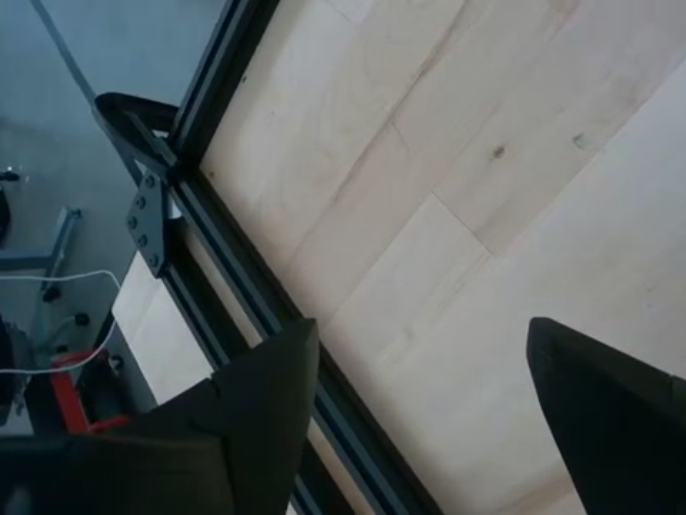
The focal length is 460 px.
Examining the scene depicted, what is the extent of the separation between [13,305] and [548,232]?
126.78 inches

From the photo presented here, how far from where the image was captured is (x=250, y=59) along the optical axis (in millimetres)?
305

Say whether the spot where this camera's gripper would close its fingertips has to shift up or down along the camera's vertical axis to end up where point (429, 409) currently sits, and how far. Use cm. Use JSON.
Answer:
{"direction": "down", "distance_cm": 5.8}

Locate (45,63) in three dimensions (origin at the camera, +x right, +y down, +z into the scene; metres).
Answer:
(-1.633, -1.067, 2.691)

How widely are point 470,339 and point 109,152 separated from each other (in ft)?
7.920

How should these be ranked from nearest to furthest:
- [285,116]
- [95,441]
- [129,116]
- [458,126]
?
[95,441], [458,126], [285,116], [129,116]

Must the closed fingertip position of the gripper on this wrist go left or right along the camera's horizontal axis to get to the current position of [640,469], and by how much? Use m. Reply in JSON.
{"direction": "right", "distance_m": 0.024}

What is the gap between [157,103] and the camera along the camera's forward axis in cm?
38.4

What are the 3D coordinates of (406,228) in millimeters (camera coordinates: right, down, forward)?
(33, -15, 236)

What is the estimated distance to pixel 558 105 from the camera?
185 millimetres

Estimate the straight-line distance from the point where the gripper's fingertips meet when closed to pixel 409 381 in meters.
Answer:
0.139

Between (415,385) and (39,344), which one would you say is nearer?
(415,385)

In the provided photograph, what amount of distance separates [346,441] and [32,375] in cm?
236.7

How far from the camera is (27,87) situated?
2.855m

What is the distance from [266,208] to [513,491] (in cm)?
21.3

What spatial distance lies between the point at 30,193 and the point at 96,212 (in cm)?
86.2

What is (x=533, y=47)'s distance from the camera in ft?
0.624

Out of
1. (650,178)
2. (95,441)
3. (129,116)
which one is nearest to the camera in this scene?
(95,441)

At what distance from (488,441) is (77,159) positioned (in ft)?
9.038

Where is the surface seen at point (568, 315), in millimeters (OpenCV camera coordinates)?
(95, 24, 186)

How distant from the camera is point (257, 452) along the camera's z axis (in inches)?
2.77

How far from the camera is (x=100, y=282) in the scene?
2.374 metres

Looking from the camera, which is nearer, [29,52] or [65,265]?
[65,265]

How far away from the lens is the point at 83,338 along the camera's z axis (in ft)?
8.248

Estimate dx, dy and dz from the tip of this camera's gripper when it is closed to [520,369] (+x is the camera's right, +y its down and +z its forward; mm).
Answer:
(60, 30, 92)

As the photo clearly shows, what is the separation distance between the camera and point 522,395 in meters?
0.200

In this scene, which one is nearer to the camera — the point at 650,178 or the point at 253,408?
the point at 253,408
